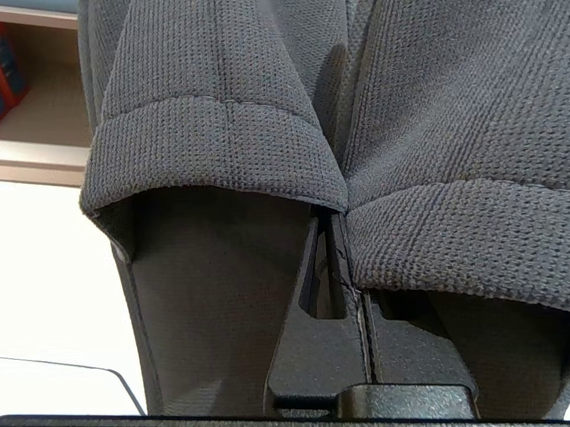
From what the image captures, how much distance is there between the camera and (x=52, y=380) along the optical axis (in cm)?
46.3

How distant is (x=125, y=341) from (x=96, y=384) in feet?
0.99

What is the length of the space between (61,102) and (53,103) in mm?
19

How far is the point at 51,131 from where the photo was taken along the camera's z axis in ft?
3.44

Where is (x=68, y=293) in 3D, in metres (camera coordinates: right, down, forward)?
(-0.441, 0.165, 0.815)

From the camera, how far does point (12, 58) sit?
109.1 cm

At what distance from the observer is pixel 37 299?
80.3cm

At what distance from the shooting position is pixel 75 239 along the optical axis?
909 mm

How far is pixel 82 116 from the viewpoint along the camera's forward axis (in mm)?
1097

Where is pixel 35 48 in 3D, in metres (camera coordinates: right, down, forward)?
(-0.742, -0.493, 1.194)

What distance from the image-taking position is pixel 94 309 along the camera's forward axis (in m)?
0.80

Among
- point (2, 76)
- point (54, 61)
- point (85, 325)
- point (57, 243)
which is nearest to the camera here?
point (85, 325)

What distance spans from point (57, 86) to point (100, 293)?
28.10 inches

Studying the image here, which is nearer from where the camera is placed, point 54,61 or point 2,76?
point 2,76

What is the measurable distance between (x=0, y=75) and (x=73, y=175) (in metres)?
0.35

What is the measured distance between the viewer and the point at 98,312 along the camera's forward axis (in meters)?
0.79

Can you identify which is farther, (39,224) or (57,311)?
(39,224)

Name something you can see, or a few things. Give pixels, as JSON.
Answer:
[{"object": "slippers", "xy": [348, 149]}]
